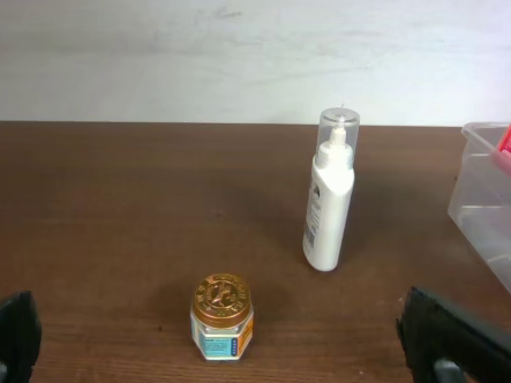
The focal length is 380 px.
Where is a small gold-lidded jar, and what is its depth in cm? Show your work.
Location: (220, 313)
Edges: (222, 273), (222, 359)
Size in the image = 359 - 273 = 86 px
Real size ≈ 5.9 cm
Depth = focal length · real size / size in the image = 380 · 5.9 / 86 = 26.1 cm
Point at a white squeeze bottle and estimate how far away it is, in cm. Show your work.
Location: (331, 186)
Edges: (310, 187), (351, 192)
Size in the image = √((351 - 310)² + (192 - 187)²) = 41 px
Real size ≈ 3.2 cm
Depth = focal length · real size / size in the image = 380 · 3.2 / 41 = 29.7 cm
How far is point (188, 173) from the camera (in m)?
0.499
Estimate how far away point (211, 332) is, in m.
0.251
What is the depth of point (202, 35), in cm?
57.0
